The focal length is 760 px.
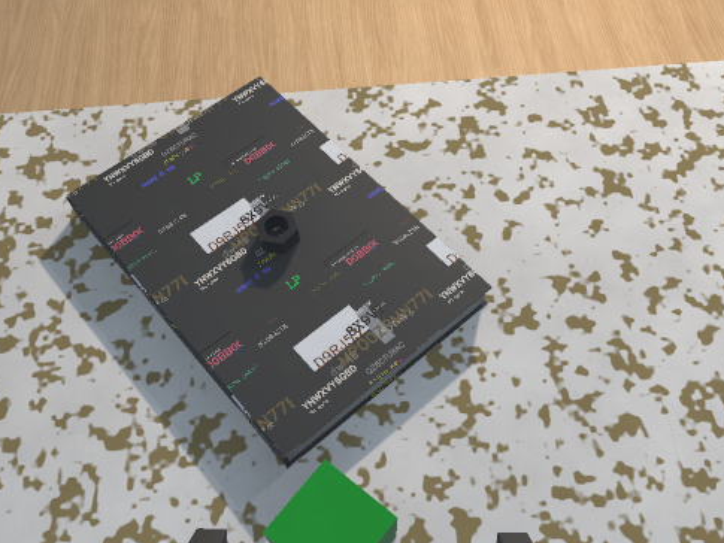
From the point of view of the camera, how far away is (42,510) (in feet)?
1.10

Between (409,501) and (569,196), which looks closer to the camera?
(409,501)

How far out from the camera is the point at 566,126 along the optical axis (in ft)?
1.44

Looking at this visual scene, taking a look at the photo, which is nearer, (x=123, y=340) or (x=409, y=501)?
(x=409, y=501)

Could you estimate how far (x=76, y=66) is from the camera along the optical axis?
4.361ft

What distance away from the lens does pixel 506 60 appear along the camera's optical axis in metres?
1.31

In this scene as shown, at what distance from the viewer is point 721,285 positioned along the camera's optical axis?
0.38 metres

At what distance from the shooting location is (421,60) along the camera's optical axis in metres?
1.32

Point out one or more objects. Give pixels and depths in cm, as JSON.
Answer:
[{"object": "book", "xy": [273, 308], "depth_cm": 36.5}, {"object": "nut", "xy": [275, 221], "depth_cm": 38.4}, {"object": "cube", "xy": [332, 533], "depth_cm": 29.0}]

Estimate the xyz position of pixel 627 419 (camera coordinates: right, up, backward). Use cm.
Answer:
(12.4, -6.9, -34.8)

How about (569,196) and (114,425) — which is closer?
(114,425)

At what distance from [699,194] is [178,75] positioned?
1.07 meters

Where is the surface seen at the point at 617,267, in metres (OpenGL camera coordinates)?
(0.132, 0.002, -0.390)

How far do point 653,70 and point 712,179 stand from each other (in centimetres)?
8.4

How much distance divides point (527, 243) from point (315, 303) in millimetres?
119

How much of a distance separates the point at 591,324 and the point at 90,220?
0.855 feet

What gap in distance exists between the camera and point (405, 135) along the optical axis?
1.439 ft

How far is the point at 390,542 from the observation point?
1.044 ft
